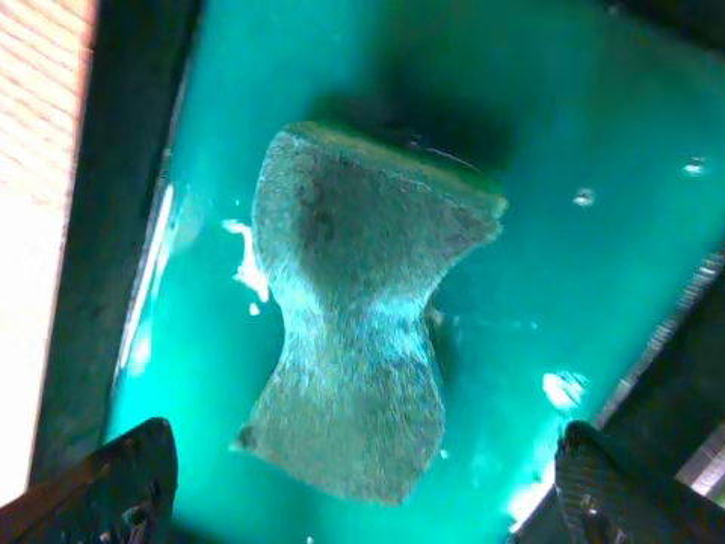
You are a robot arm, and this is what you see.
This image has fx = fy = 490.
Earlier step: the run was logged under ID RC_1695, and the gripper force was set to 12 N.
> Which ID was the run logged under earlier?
The run was logged under RC_1695.
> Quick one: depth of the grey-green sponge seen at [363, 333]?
146 mm
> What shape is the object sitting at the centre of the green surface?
Like an hourglass, with wider ends
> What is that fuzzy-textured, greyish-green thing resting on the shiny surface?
A sponge
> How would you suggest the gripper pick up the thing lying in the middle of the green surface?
Close the fingers gently across its narrow middle so it isn't squashed too hard.
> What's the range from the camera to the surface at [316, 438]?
162 mm
